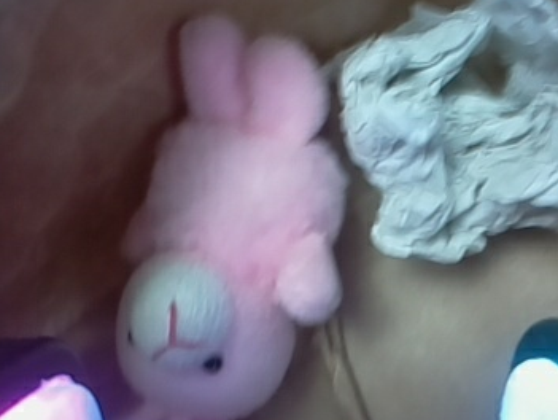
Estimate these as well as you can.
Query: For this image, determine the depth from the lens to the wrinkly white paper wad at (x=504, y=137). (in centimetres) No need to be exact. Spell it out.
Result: Ten centimetres.
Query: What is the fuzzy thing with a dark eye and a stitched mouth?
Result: It is a soft stuffed animal.
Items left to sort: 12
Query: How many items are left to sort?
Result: 12 items
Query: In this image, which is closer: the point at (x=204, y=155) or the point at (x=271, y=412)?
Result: The point at (x=204, y=155).
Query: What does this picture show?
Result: A pink plush toy lies upside down in the view beside a crumpled white wad on a brownish surface, with glowing gripper tips at the bottom corners.
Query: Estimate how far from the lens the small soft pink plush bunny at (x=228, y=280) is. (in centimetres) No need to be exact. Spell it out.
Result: Ten centimetres.
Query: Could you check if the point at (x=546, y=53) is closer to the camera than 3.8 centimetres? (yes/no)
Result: No.
